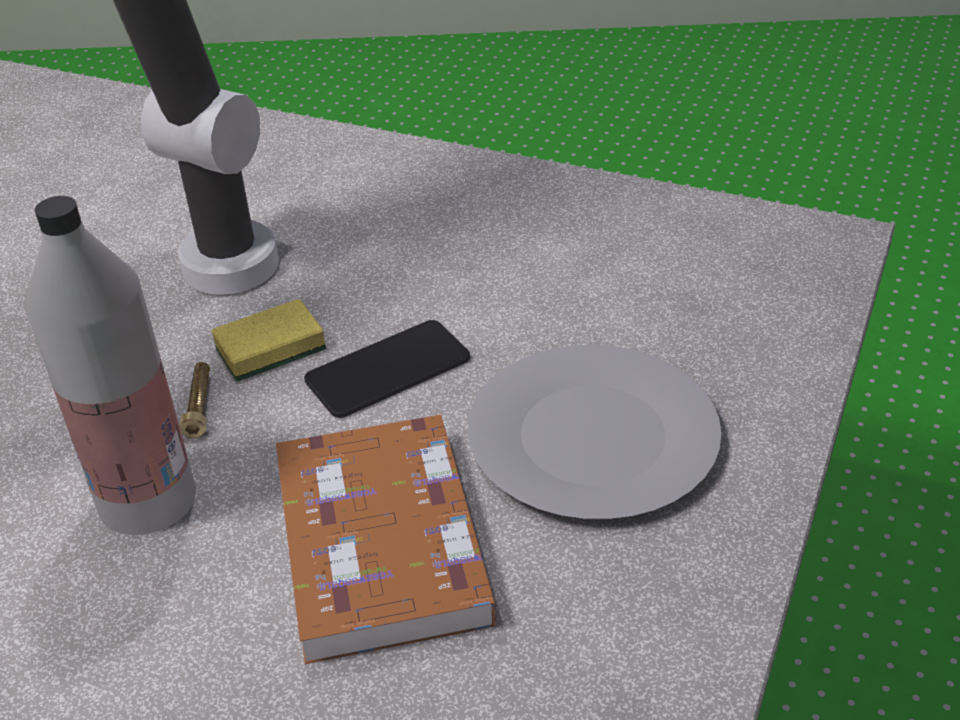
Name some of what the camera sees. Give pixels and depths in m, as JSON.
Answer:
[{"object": "bottle", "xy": [107, 375], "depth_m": 0.931}, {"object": "phone", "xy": [386, 368], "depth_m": 1.192}]

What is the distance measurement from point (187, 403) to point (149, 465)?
7.06 inches

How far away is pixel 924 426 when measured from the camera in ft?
6.82

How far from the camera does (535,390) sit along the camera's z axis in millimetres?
1160

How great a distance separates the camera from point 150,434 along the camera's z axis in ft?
3.24

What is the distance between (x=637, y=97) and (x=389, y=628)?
231.1 cm

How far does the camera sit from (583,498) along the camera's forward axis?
1044 millimetres

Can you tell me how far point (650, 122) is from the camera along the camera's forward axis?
9.585 feet

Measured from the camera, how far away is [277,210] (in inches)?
56.54

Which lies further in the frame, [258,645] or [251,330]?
[251,330]

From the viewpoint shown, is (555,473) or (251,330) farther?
(251,330)

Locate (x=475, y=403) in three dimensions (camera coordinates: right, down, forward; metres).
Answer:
(-0.004, 0.041, 1.138)

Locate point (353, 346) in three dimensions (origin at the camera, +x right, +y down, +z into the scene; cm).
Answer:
(-13.0, -1.4, 123.4)

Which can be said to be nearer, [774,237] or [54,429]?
[54,429]

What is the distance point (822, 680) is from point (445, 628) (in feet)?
3.07

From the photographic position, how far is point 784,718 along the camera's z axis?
5.412ft

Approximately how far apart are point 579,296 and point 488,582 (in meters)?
0.42

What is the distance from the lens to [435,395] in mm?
1171
